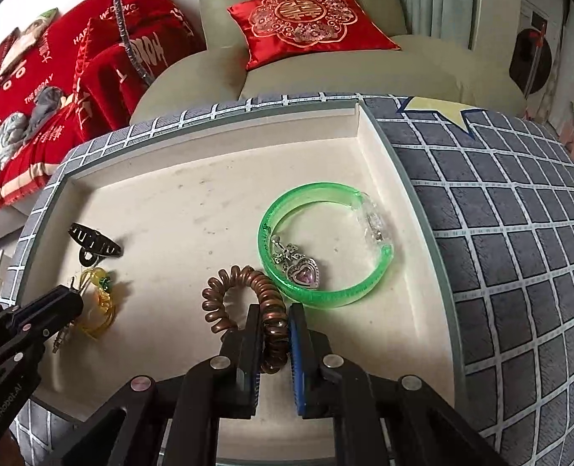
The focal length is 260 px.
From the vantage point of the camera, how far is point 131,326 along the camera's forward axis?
132mm

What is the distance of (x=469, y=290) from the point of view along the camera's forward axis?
0.408 feet

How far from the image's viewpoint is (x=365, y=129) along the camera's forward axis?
0.571 feet

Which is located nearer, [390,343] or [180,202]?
[390,343]

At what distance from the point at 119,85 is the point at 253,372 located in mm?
788

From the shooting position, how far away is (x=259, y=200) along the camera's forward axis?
0.564 ft

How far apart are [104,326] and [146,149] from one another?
14.5cm

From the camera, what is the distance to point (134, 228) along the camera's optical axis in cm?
17.4

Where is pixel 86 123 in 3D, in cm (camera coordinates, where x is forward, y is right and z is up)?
(54.2, -57.9, 33.5)

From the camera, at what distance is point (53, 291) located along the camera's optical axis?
121 mm

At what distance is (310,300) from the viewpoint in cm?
12.3

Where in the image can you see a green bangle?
[314,297]

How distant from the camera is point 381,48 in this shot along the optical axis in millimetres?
512

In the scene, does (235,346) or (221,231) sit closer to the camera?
(235,346)

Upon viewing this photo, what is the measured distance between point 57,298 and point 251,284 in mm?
132

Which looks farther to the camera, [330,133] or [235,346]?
[330,133]

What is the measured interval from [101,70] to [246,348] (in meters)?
0.795

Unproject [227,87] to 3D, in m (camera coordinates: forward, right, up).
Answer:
(0.462, -0.117, 0.300)

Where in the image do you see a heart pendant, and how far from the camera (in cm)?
[304,274], 13.4 cm

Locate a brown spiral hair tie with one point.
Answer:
(238, 276)
